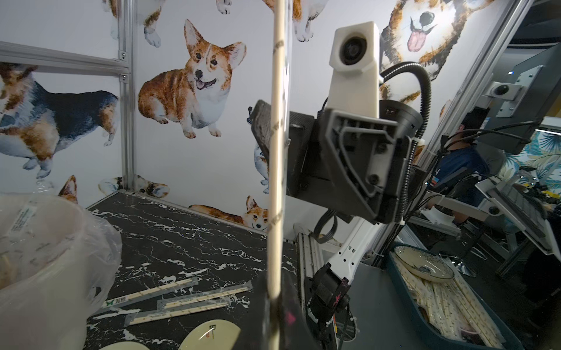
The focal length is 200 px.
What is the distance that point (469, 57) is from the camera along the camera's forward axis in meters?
0.54

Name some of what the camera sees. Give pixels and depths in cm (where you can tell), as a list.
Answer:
- black marble table (188, 239): 62.9 cm
- clear plastic sleeve (278, 218)

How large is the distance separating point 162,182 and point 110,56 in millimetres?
426

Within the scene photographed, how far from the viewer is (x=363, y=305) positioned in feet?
1.94

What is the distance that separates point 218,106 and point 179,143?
0.21 m

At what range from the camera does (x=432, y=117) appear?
1.974 ft

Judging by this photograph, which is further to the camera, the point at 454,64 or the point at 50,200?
the point at 454,64

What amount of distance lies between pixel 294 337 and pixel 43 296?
327 millimetres

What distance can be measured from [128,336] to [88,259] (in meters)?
0.22

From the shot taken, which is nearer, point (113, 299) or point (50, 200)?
point (50, 200)

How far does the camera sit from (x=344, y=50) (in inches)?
6.56

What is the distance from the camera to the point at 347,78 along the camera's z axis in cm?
16.7

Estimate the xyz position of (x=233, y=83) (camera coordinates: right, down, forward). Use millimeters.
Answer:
(-138, -274, 652)

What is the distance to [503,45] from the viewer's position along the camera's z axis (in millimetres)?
499

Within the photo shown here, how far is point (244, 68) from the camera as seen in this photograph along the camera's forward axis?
2.081 feet

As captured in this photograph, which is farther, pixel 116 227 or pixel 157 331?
pixel 116 227

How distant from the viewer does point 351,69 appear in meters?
0.16

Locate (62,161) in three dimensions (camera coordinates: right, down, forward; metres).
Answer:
(-0.593, -0.025, 0.547)
